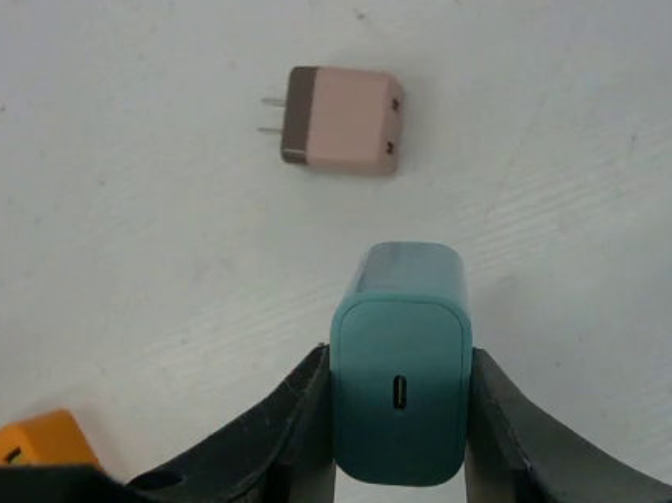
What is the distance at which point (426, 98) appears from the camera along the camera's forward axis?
0.902ft

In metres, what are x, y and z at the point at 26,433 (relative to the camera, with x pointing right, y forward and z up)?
(-0.146, 0.310, -0.086)

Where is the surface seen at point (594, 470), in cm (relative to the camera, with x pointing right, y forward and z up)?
(3.1, 7.3, -2.7)

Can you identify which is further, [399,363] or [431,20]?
[431,20]

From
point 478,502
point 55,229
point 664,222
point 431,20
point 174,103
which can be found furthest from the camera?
point 55,229

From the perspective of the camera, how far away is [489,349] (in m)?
0.261

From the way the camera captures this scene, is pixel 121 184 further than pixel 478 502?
Yes

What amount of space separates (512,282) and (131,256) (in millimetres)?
187

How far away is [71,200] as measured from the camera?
340 mm

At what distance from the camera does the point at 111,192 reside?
0.331m

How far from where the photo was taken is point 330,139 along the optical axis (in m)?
0.262

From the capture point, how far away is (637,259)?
0.793 feet

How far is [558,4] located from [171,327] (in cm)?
22.8

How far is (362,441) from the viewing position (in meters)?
0.125

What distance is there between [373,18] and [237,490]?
0.833 feet

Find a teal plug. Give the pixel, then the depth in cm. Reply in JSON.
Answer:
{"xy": [399, 318], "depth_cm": 11.8}

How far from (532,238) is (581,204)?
2.4cm

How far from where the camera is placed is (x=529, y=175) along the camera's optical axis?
0.258m
